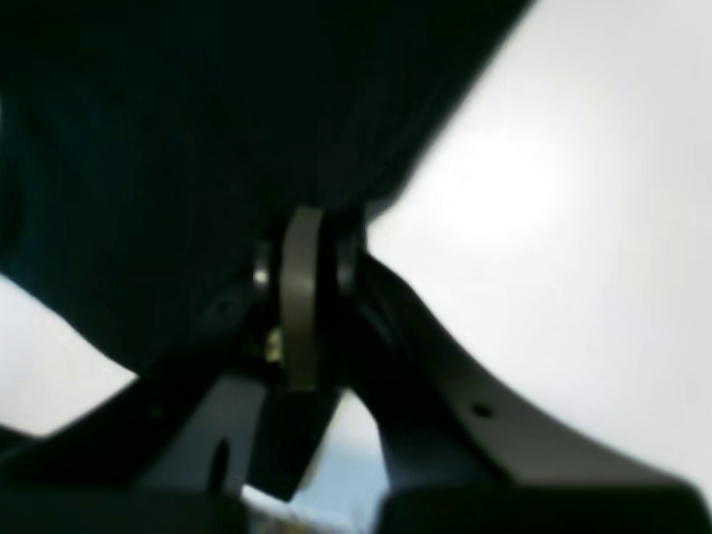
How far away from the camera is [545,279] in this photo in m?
0.116

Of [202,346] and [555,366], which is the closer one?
[202,346]

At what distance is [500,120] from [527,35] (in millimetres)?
24

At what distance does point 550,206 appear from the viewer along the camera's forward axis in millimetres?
116

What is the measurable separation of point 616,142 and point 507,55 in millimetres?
38

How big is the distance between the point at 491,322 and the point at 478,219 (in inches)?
1.16

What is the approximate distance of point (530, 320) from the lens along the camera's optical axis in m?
0.117

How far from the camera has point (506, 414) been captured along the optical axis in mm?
59

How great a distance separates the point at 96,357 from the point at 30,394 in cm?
4.8

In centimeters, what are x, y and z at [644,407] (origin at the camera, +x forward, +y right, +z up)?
(10.9, 7.2, -3.5)

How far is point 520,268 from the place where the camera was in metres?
0.118

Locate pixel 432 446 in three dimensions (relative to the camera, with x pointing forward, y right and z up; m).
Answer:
(0.063, 0.011, -0.027)

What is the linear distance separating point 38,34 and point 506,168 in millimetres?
229

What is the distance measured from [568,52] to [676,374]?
3.44 inches

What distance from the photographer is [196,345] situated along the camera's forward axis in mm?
72

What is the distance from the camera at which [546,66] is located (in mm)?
117

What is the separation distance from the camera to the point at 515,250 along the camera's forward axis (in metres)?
0.119

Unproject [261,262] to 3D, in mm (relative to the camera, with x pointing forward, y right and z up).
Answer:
(94, -22, 1)

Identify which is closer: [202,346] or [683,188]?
[202,346]

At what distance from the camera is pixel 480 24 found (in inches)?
4.80
